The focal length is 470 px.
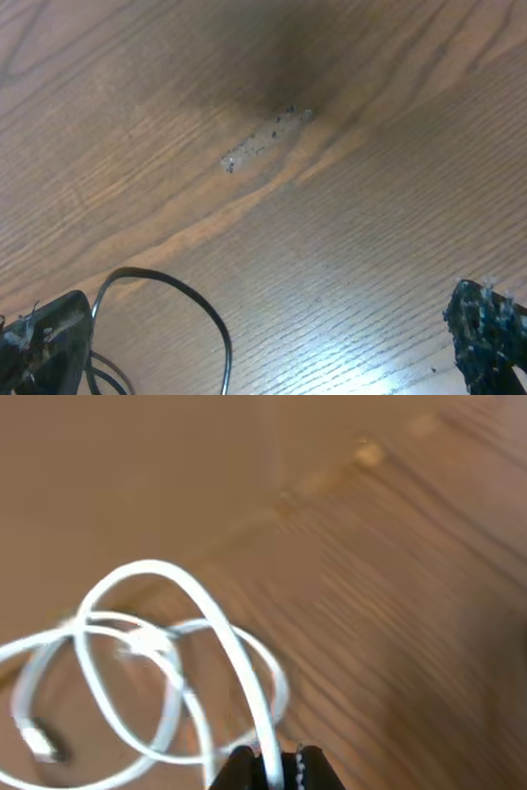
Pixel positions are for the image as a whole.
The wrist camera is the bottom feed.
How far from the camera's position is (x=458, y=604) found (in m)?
0.27

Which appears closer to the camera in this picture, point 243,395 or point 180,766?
point 180,766

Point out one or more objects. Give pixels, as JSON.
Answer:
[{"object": "white cable", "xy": [149, 567]}]

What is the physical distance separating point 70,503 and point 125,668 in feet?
0.31

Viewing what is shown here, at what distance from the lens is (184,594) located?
0.962ft

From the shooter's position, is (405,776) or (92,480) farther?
(92,480)

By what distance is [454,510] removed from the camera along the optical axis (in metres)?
0.31

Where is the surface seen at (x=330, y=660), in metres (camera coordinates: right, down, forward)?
(0.037, 0.038, 0.256)

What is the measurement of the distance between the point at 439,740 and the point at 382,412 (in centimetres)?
22.1

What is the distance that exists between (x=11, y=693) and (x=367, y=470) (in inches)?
10.72

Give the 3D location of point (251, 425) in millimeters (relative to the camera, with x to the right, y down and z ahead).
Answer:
(-7, -96, 273)

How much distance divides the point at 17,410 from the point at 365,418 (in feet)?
0.69

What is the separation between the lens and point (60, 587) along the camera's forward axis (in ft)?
0.88

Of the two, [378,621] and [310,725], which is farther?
[378,621]

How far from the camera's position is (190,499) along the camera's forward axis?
0.923 ft

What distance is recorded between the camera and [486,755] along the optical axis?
0.22 m

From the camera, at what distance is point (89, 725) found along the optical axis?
0.824 feet

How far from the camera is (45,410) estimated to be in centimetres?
21.0
